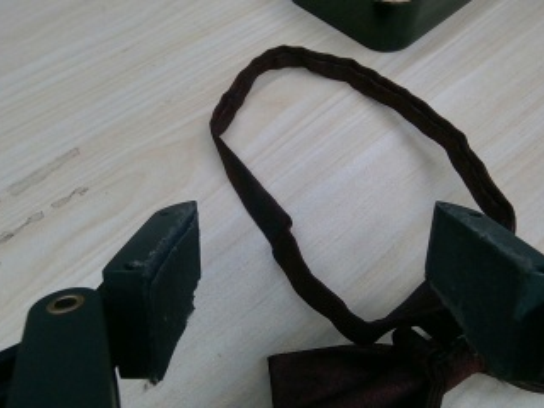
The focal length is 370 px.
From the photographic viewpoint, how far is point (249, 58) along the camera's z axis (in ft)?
0.722

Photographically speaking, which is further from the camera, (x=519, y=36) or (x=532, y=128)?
(x=519, y=36)

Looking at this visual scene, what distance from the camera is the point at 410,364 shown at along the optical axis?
114 millimetres

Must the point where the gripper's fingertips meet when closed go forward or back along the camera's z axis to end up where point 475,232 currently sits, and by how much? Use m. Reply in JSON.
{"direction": "back", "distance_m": 0.032}

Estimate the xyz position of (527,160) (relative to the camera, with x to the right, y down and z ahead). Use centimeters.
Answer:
(12.1, -2.1, 17.0)

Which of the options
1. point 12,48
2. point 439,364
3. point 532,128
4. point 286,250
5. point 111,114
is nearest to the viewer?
point 439,364

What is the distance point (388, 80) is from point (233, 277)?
129 millimetres

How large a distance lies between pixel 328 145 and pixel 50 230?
13.9 centimetres

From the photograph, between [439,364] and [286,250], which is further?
[286,250]

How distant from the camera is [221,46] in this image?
0.748 feet

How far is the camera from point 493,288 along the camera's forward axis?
7.5 cm

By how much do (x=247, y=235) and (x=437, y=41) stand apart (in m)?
0.162

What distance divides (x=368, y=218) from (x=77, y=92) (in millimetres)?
182

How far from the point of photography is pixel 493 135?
0.178m

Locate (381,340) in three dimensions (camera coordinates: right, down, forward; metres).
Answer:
(0.041, 0.051, 0.135)

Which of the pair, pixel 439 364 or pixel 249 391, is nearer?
pixel 439 364

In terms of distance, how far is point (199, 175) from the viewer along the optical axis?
0.182 meters

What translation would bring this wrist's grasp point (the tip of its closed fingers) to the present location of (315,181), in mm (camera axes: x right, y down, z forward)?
(8, -18, 61)

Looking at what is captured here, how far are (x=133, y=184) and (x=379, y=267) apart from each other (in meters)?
0.123

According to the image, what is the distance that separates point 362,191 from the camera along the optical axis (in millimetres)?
170

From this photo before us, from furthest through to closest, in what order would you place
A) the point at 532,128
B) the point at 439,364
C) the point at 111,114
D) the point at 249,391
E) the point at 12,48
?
the point at 12,48 → the point at 111,114 → the point at 532,128 → the point at 249,391 → the point at 439,364

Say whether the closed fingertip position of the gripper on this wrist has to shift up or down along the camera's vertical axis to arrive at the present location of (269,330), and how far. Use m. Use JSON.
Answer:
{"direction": "down", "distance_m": 0.042}

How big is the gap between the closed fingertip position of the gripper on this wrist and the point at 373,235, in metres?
0.055

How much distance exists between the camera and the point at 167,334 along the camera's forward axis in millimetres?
76

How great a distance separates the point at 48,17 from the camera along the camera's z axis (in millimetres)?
259

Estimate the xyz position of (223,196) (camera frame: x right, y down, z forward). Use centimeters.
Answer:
(-2.3, -0.4, 17.5)

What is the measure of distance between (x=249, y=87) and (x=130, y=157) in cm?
7.4
